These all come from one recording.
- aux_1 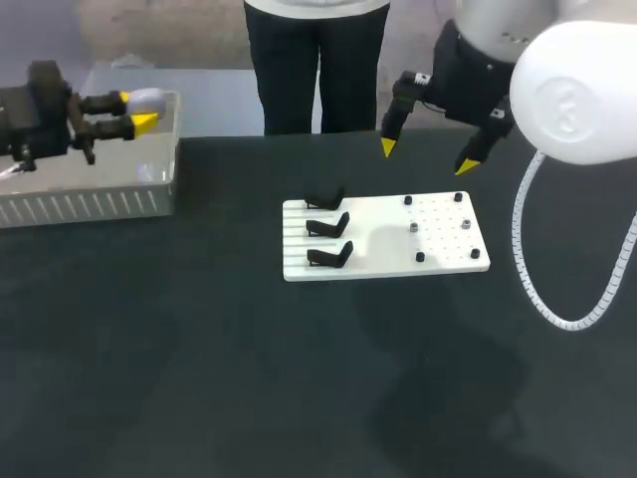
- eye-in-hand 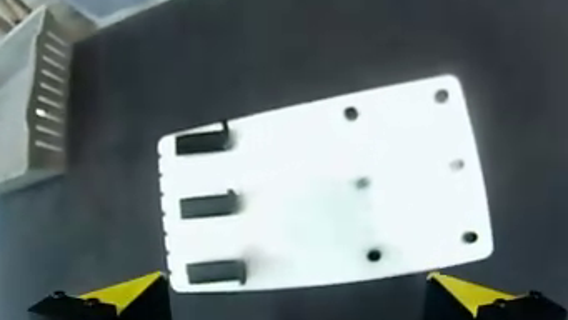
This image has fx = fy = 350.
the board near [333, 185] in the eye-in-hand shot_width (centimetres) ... 15.8
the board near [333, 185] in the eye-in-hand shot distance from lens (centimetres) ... 29.4
